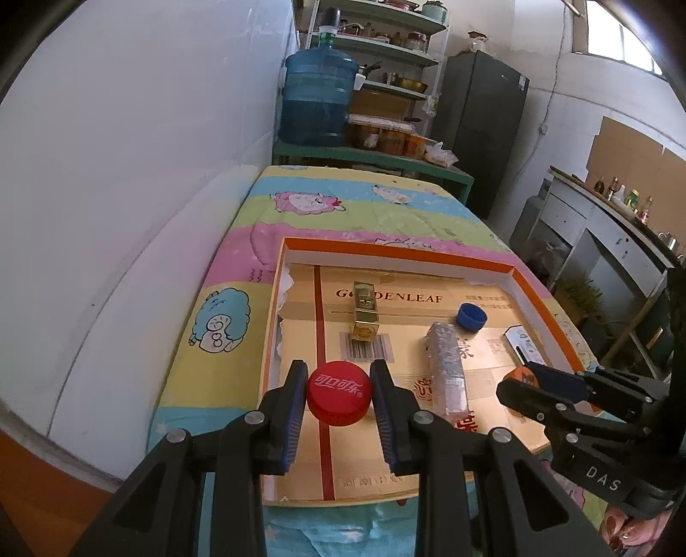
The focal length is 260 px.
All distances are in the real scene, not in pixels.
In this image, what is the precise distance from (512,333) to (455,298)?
74mm

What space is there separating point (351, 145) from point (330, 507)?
3.472 feet

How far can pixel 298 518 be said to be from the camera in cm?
10.6

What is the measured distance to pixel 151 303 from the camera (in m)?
0.15

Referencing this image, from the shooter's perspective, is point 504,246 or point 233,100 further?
point 504,246

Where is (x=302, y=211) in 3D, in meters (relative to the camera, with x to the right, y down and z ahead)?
(-0.057, -0.135, 0.388)

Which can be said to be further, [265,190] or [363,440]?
[265,190]

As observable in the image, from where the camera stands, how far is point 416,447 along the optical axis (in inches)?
2.59

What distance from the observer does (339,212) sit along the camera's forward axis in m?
0.40

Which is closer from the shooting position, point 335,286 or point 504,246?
point 335,286

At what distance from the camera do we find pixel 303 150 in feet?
2.65

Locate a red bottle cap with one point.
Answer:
(338, 392)

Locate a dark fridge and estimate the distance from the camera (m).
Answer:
[484, 128], 1.463 m

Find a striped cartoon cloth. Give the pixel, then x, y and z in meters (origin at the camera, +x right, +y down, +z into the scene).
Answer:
(343, 205), at (0.007, -0.157, 0.425)

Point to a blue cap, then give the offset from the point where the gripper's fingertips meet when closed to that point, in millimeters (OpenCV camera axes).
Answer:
(470, 316), offset (126, -18, 100)

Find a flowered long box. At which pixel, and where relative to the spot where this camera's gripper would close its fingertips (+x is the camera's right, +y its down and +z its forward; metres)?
(446,364), offset (0.077, 0.012, 0.043)

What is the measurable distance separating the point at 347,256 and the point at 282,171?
1.359ft

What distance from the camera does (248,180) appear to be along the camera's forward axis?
444 millimetres

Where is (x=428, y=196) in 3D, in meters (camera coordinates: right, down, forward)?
(0.210, -0.242, 0.564)

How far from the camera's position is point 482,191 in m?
1.86

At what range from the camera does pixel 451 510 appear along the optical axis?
0.127 ft

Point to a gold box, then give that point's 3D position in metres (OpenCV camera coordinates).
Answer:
(365,310), at (0.019, 0.008, 0.199)

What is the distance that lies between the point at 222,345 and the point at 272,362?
4.9 cm
